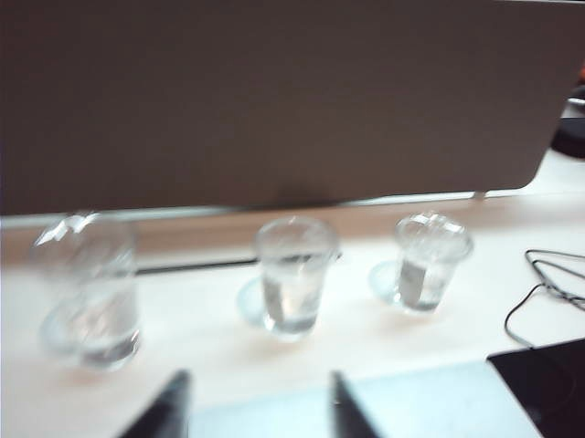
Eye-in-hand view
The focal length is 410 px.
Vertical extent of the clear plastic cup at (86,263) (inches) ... 6.0
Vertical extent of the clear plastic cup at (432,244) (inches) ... 4.4
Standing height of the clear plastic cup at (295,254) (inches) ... 5.0
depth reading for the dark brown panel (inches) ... 22.3
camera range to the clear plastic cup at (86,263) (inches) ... 14.9
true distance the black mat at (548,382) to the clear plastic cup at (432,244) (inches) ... 7.7
